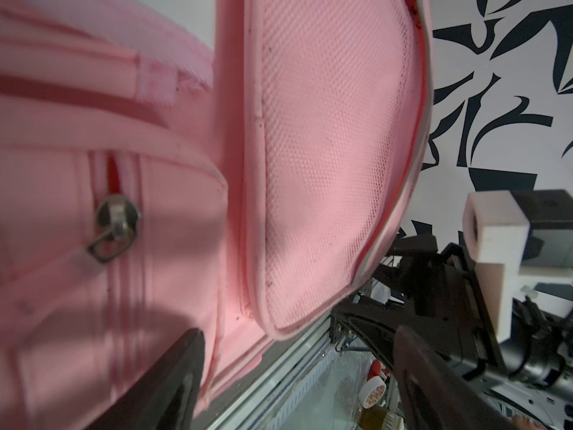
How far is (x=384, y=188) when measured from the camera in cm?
16.8

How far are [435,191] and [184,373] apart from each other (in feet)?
2.485

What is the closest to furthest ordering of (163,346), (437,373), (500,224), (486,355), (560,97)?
(437,373) < (163,346) < (500,224) < (486,355) < (560,97)

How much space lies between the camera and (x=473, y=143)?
1.958ft

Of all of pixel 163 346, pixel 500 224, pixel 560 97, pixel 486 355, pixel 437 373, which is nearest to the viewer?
pixel 437 373

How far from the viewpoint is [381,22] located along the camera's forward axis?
4.55 inches

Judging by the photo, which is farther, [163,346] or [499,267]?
[499,267]

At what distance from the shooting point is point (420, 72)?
0.147 metres

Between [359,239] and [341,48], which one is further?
[359,239]

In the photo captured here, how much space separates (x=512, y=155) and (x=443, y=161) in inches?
5.67

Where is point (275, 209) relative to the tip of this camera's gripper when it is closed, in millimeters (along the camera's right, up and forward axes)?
(-8, 50, 13)

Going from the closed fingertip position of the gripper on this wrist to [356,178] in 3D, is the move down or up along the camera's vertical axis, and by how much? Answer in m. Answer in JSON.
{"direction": "up", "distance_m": 0.068}

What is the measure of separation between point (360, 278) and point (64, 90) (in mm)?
175

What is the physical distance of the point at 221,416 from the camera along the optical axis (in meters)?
0.284

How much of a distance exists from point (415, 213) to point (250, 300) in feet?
2.365

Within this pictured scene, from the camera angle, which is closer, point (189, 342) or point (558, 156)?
point (189, 342)

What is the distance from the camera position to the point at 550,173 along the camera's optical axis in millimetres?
519

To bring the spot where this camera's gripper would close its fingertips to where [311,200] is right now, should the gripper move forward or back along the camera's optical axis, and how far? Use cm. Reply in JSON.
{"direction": "forward", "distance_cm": 2.7}

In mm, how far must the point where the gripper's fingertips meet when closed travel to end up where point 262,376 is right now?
285

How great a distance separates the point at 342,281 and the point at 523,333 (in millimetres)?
125

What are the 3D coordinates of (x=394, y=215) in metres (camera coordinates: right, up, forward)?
(0.082, 0.000, 0.177)

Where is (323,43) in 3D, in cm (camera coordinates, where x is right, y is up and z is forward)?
(1.6, 6.7, 9.7)

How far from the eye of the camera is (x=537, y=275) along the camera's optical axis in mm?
130

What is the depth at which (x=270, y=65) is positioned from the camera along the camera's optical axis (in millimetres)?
84

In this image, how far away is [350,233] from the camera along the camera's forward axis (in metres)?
0.158

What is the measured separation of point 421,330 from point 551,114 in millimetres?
669

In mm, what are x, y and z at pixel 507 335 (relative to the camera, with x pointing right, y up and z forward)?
(142, -72, 151)
